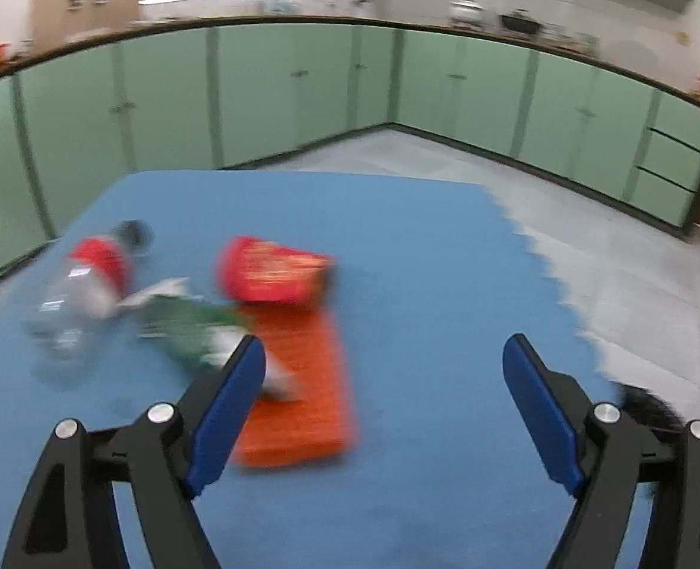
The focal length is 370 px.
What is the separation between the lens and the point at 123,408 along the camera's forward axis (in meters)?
0.191

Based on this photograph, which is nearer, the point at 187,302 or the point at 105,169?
the point at 187,302

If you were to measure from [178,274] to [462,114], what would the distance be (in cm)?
211.2

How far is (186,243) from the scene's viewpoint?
0.332 m

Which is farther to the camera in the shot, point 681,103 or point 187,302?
point 681,103

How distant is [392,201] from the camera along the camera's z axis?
0.398 metres

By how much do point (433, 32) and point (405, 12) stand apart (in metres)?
0.778

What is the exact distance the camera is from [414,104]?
84.44 inches

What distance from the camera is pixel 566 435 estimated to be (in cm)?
6.5

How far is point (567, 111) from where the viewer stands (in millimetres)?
1524

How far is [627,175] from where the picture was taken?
145.1 centimetres

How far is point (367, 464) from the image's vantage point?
178mm

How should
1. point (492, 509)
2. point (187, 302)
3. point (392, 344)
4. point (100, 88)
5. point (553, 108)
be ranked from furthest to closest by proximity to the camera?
point (553, 108), point (100, 88), point (392, 344), point (187, 302), point (492, 509)

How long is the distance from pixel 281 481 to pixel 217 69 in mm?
1571

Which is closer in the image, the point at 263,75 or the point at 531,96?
the point at 263,75

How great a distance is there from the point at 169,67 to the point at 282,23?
580mm

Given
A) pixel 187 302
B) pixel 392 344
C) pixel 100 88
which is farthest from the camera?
pixel 100 88

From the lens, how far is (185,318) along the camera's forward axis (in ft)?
0.658

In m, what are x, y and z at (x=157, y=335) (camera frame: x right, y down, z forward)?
(-0.126, 0.035, 0.216)

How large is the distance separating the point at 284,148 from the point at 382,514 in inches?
72.44

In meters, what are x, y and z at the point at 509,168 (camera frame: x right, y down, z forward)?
(0.913, -0.656, 1.886)

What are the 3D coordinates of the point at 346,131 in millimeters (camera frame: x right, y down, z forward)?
(-33, -906, 2052)

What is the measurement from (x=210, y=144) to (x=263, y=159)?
13.83 inches
